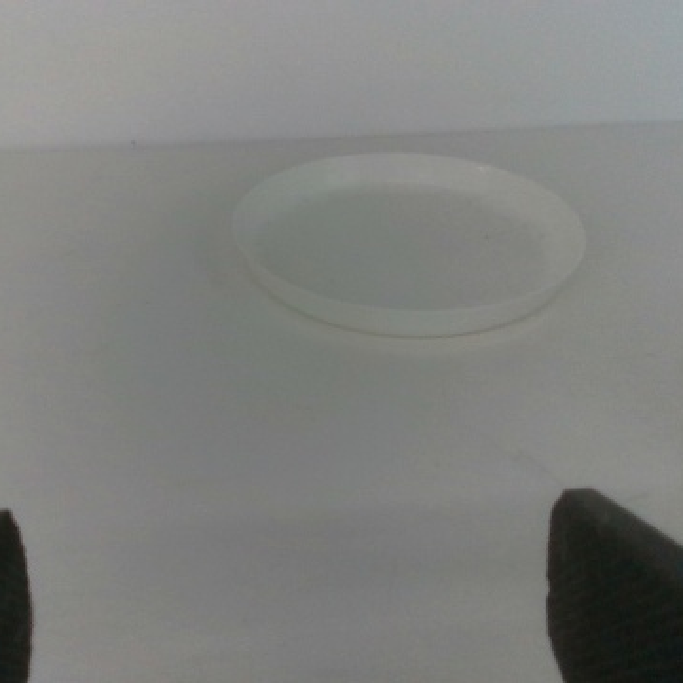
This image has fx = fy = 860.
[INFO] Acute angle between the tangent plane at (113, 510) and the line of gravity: 90 degrees
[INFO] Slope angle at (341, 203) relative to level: 4 degrees
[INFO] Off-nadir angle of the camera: 56 degrees
